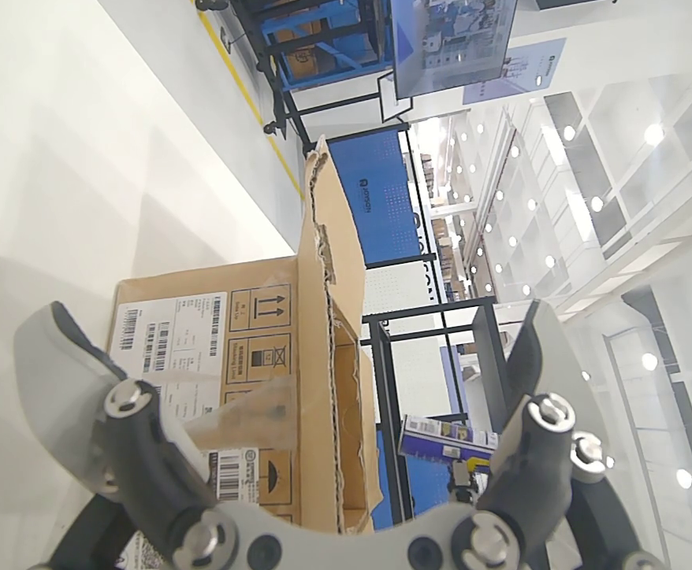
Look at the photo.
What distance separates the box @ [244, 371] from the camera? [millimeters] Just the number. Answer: 254
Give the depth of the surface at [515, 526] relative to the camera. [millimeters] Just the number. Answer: 64
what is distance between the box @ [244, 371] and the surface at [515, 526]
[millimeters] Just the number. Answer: 215
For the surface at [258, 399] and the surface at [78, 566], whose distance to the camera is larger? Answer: surface at [258, 399]
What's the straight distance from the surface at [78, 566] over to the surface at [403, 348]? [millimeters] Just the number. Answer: 3235
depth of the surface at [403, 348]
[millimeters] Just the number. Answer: 3224
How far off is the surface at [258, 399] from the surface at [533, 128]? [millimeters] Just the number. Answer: 5699
